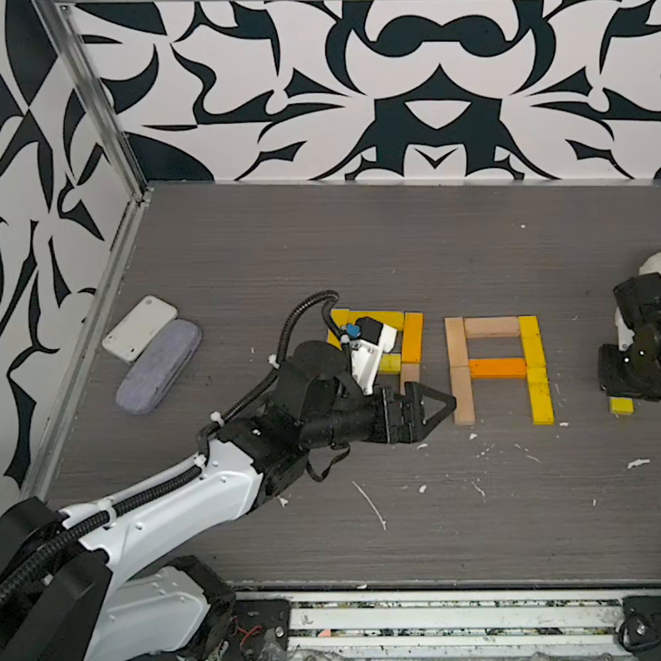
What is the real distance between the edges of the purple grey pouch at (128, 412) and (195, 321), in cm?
16.3
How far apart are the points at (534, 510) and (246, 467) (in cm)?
44.3
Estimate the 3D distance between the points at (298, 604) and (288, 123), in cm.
78.5
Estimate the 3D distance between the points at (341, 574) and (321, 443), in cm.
22.5
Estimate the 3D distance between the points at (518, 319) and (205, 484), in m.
0.61
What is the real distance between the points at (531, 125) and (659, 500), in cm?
66.3
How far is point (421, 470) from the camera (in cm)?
89.0
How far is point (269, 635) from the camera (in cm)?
74.6
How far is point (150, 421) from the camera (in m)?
0.93
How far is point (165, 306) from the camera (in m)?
1.03
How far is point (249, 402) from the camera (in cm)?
67.0
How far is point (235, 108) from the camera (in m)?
1.14
